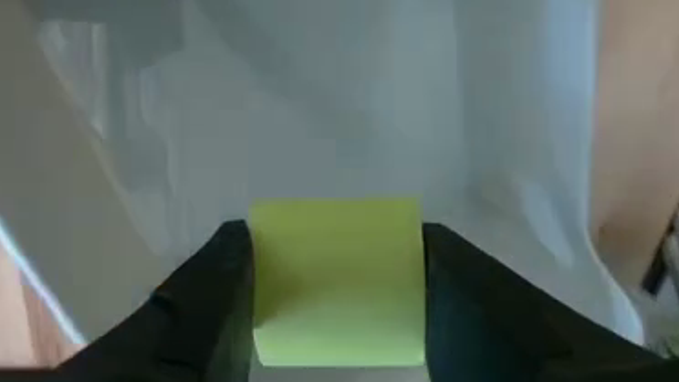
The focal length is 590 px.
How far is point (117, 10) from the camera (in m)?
0.149
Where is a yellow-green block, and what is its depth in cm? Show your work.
Location: (336, 245)
Edges: (336, 201), (338, 367)
Apparent size = √((338 − 336)² + (367 − 201)²) = 166 px
Physical size ≈ 2.8 cm
Distance from the camera = focal length × physical size / apparent size = 590 × 2.8 / 166 = 10.0 cm
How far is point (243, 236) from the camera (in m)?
0.098
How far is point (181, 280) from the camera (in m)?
0.080
